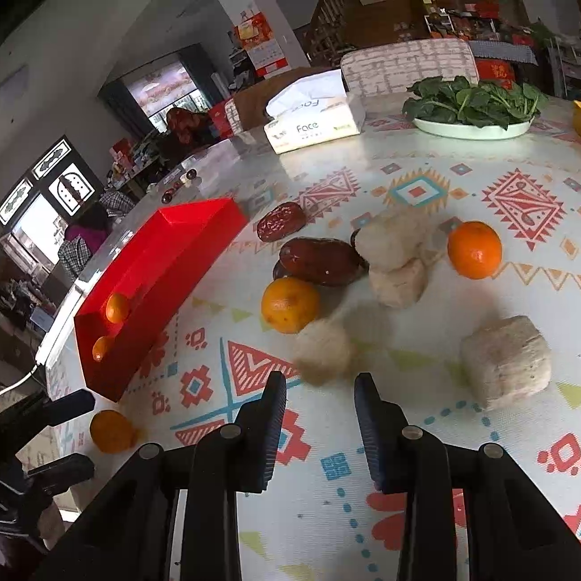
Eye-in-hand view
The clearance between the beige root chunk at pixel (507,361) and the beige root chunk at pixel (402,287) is 0.041 m.
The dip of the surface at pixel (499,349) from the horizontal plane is 16 deg.
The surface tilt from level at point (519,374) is 35 deg.
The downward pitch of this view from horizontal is 41 deg.
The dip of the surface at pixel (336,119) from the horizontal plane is 88 deg.
